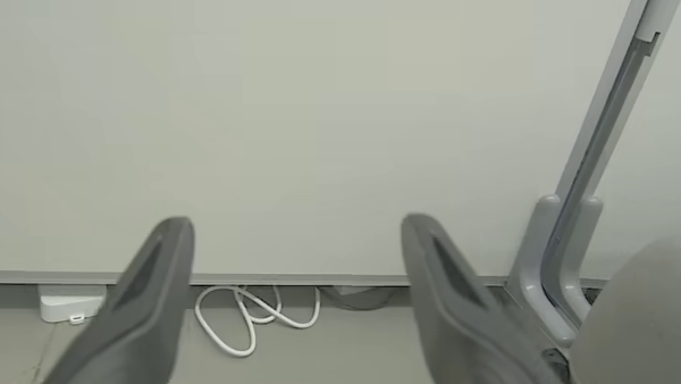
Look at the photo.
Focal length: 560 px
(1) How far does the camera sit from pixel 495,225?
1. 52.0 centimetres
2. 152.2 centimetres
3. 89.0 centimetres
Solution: 3
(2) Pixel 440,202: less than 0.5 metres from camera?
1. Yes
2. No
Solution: 2
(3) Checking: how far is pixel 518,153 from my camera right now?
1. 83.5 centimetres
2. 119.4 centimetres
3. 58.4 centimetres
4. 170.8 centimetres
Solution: 1
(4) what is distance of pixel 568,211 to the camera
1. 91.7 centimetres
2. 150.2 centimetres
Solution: 1
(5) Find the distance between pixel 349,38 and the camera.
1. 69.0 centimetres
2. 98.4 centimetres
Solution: 1
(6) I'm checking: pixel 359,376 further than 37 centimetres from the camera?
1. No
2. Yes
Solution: 2
